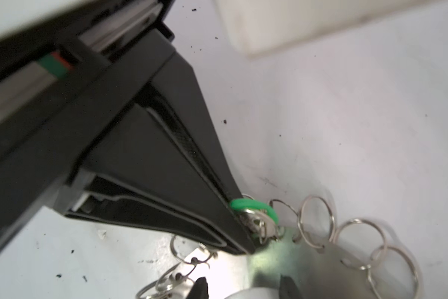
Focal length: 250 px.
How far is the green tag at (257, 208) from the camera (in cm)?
9.9
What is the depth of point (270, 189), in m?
0.140
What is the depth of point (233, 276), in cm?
13.1
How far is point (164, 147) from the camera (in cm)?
7.6
